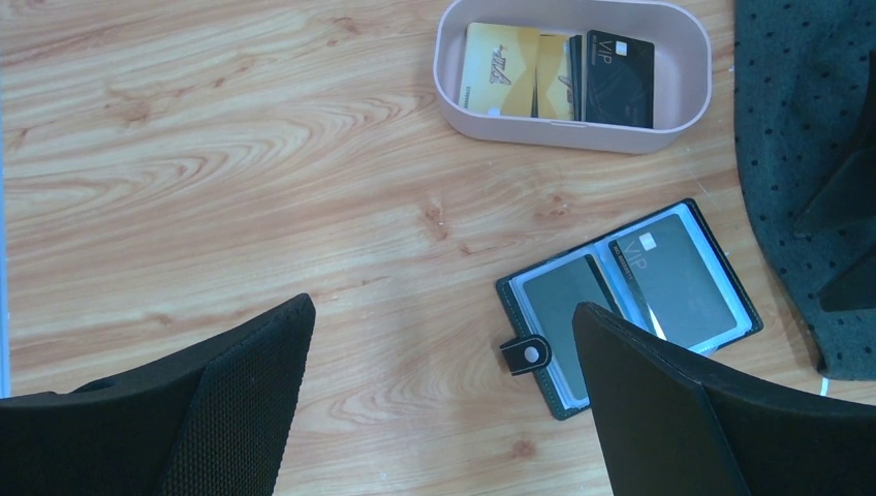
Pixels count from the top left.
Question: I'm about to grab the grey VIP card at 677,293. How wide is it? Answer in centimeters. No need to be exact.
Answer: 5 cm.

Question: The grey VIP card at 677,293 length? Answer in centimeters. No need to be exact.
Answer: 9 cm.

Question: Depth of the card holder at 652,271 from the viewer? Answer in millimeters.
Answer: 303 mm.

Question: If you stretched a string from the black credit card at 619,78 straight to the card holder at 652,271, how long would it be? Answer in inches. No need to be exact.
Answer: 6 in.

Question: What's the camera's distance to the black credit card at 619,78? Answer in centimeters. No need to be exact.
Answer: 33 cm.

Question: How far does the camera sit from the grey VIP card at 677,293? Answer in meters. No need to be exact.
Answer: 0.30 m.

